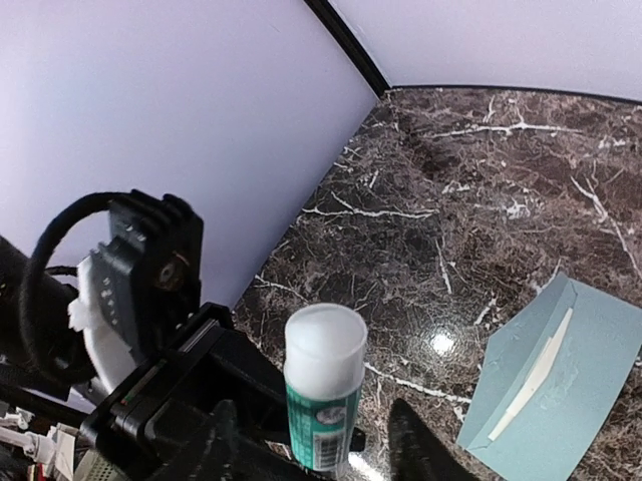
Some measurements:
Question: Farther one, pixel <374, 427> or pixel <268, 169>?
Answer: pixel <268, 169>

Question: So how far away from us is pixel <584, 238> in this picture in cm? Digits only.
Answer: 31.6

Question: Please tell me the depth of pixel <154, 276> as seen from the camera. (Unit: cm) Digits only.
Answer: 9.9

Question: What is the depth value of pixel <220, 272> in cm? Digits only.
Answer: 66.1

Question: Give me the direct distance from pixel <149, 298> to pixel <220, 272>. (Unit: cm) Digits only.
Answer: 57.7

Question: Need to know if pixel <149, 298> is further from the camera than pixel <291, 26>. (Y/N)
Answer: N

